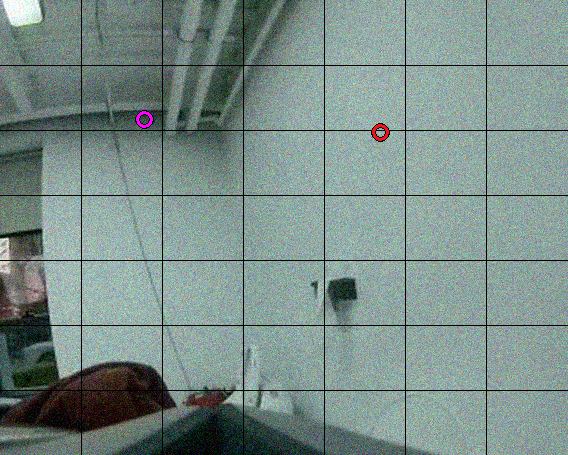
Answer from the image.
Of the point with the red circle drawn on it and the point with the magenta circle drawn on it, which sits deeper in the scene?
the point with the magenta circle drawn on it
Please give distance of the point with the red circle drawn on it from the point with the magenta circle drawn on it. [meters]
1.96 m
